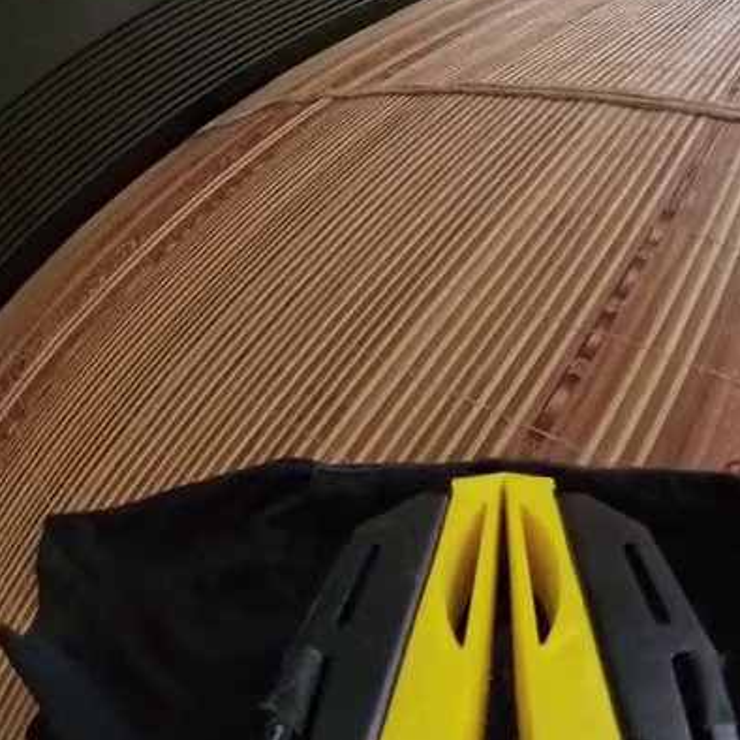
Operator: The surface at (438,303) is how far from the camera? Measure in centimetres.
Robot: 37.1 centimeters.
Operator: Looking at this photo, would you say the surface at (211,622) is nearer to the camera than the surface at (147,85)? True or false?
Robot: True.
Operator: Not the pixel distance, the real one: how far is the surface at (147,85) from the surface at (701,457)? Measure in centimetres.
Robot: 126.1 centimeters.
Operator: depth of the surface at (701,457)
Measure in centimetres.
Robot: 22.6 centimeters.
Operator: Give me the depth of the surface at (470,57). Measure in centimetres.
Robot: 68.6 centimeters.
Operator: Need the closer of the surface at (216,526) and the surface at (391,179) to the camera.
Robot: The surface at (216,526).
